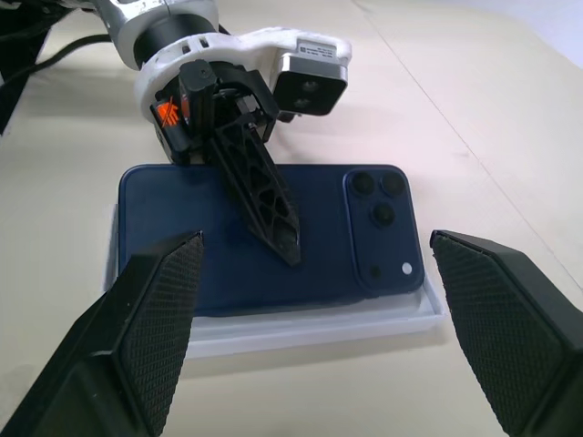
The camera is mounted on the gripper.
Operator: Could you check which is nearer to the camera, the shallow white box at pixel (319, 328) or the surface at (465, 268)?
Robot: The surface at (465, 268) is closer to the camera.
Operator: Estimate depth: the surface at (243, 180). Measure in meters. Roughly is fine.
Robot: 0.16 m from the camera.
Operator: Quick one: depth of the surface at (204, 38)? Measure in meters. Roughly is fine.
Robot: The surface at (204, 38) sits about 0.17 m away.
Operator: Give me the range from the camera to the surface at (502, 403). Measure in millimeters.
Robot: Close to 69 mm.
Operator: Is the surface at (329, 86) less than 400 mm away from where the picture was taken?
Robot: Yes
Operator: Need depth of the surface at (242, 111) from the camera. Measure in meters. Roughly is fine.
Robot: I'd say 0.17 m.
